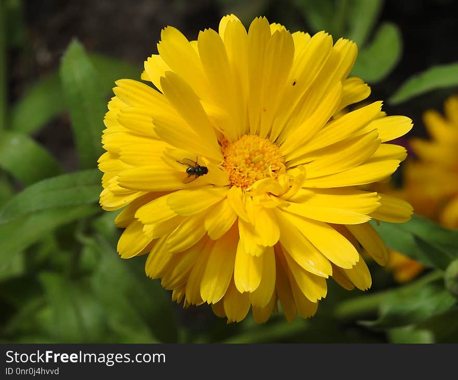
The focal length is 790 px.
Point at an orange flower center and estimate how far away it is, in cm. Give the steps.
Position in the image: (251, 160)
Edge pixels: (224, 160), (284, 160)
Size in pixels = 284 − 224 = 60 px
Actual size ≈ 1.4 cm
Depth = focal length × actual size ÷ size in pixels = 790 × 1.4 ÷ 60 = 18.4 cm
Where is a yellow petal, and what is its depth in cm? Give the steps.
Position in the image: (256, 68)
Edge pixels: (253, 134), (259, 17)
Size in pixels = √((259 − 253)² + (134 − 17)²) = 117 px
Actual size ≈ 2.5 cm
Depth = focal length × actual size ÷ size in pixels = 790 × 2.5 ÷ 117 = 16.9 cm
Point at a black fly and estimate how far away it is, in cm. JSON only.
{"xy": [193, 169], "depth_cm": 16.4}
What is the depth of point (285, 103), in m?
0.178
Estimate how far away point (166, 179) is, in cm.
16.1
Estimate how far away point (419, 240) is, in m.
0.192
